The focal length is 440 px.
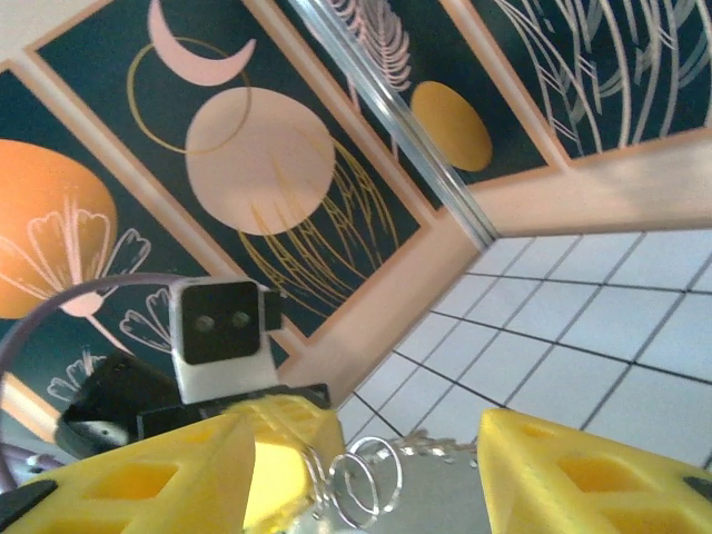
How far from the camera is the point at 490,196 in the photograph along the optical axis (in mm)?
814

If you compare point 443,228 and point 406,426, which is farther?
point 443,228

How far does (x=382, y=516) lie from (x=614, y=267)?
0.518m

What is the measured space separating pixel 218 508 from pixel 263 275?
706 millimetres

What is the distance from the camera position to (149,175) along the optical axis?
2.295 feet

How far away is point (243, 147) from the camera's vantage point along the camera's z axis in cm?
74.7

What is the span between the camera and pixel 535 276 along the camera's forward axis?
0.659 metres

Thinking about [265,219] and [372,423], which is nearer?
[372,423]

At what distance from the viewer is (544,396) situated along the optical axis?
1.539 feet

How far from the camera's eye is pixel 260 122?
0.754 metres

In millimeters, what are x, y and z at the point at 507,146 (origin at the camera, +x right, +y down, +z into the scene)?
(238, -196, 684)

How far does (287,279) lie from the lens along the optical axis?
77.9 centimetres

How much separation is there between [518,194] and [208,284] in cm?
64.6

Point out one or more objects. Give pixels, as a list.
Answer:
- small rings (373, 481)

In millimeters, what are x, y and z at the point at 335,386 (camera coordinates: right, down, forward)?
(-37, 212, 813)

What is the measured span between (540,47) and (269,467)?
1.822ft

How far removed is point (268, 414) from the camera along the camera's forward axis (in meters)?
0.186

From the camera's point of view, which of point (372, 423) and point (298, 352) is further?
point (298, 352)
